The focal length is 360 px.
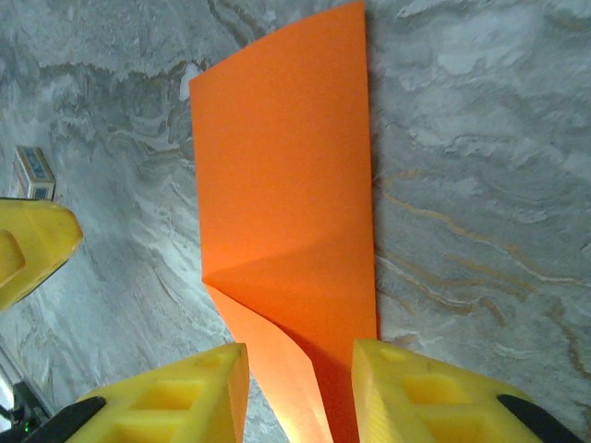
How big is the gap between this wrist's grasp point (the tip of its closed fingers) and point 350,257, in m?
0.041

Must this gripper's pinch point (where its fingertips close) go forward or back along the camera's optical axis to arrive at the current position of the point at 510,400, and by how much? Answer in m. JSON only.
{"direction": "back", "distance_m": 0.032}

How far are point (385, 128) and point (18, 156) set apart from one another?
1.176 ft

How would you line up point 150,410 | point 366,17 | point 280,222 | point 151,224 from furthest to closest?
point 151,224 > point 280,222 > point 366,17 > point 150,410

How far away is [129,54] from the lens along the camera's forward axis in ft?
0.715

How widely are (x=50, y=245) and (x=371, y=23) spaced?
165 mm

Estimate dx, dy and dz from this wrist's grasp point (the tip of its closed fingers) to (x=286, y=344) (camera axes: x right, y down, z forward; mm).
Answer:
(-5, 13, 48)

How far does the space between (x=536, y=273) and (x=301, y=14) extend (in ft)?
0.376

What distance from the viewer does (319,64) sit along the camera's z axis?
122mm

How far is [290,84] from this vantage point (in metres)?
0.132

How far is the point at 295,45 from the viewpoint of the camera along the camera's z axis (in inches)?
5.05

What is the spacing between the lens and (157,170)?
0.671 ft

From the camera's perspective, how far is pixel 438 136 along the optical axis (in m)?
0.103

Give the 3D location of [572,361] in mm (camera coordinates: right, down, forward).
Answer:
(66, 33, 86)

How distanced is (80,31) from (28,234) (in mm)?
182

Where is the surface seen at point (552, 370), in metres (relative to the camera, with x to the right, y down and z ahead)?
(0.063, 0.037, 0.088)

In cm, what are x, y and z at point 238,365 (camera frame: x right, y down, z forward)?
(-1.3, 3.2, 8.1)

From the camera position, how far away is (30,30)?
34.2 centimetres

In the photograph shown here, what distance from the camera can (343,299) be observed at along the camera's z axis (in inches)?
4.90

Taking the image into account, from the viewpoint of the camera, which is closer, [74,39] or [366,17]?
[366,17]

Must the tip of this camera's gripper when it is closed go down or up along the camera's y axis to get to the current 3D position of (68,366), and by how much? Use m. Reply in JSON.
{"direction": "down", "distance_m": 0.098}

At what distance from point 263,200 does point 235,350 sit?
73mm

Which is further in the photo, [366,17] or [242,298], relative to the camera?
[242,298]

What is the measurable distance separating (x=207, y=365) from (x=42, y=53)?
1.218ft

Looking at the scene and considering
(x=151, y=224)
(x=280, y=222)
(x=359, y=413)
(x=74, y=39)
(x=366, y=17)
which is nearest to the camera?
(x=359, y=413)

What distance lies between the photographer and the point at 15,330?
18.02 inches

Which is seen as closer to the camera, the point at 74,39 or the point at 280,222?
the point at 280,222
